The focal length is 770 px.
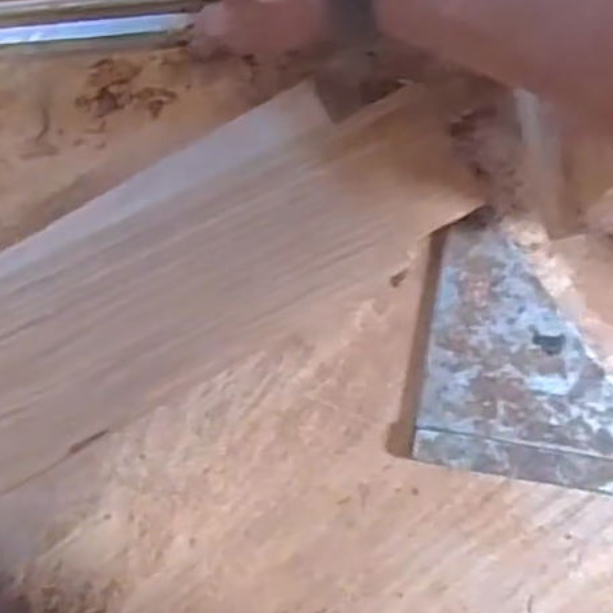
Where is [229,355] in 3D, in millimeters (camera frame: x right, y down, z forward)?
(-41, 26, 401)

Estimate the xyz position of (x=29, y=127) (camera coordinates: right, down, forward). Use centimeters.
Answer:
(-17.4, -11.2, 47.2)

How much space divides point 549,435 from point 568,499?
0.04 metres

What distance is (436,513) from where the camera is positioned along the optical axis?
47.1 cm

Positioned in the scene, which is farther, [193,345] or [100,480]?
[100,480]

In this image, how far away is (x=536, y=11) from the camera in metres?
0.29

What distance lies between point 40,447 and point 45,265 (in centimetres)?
9.5

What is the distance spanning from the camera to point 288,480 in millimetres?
469

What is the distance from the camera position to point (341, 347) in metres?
0.47

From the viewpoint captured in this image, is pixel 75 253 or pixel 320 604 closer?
pixel 75 253

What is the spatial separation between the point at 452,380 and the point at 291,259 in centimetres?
13.2

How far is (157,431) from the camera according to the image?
464 mm

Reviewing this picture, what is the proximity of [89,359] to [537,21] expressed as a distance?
249 mm

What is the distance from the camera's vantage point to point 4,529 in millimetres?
449

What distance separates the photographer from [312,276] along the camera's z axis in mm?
408

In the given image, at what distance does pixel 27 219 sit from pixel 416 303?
0.24m

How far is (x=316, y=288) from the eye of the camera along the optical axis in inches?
16.07

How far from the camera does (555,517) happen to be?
1.557ft

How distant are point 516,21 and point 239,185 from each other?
0.515 ft

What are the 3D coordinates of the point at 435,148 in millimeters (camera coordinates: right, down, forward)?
(64, -80, 421)

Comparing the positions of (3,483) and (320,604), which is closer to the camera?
(3,483)
